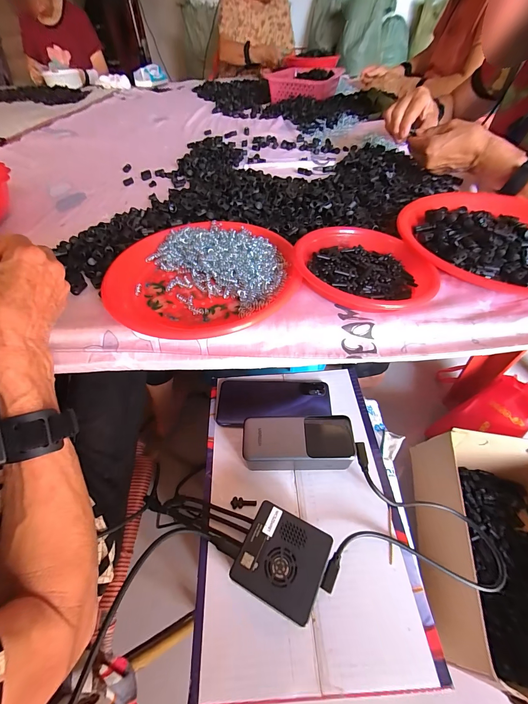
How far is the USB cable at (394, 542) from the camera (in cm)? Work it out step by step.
Opposite edges: (321, 579), (507, 577)
Physical span parallel to the image plane: about 20.5 cm
Span in the image = sqrt((507 - 321)^2 + (579 - 577)^2) = 186 px
Focal length: about 290 px
Depth = focal length * physical span / span in the image = 290 * 20.5 / 186 = 32.0 cm
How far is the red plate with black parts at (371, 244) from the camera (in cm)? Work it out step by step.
Opposite edges: (295, 263), (440, 277)
Physical span parallel to the image plane: about 17.1 cm
Span in the image = sqrt((440 - 295)^2 + (277 - 263)^2) = 146 px
Depth = focal length * physical span / span in the image = 290 * 17.1 / 146 = 34.0 cm
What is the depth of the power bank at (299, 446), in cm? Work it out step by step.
Opposite edges: (242, 445), (355, 443)
Physical span parallel to the image plane: about 14.0 cm
Span in the image = sqrt((355 - 242)^2 + (445 - 443)^2) = 113 px
Depth = focal length * physical span / span in the image = 290 * 14.0 / 113 = 35.9 cm
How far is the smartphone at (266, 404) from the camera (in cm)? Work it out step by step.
Opposite edges: (217, 403), (330, 402)
Physical span parallel to the image plane: about 16.6 cm
Span in the image = sqrt((330 - 217)^2 + (403 - 402)^2) = 113 px
Depth = focal length * physical span / span in the image = 290 * 16.6 / 113 = 42.6 cm
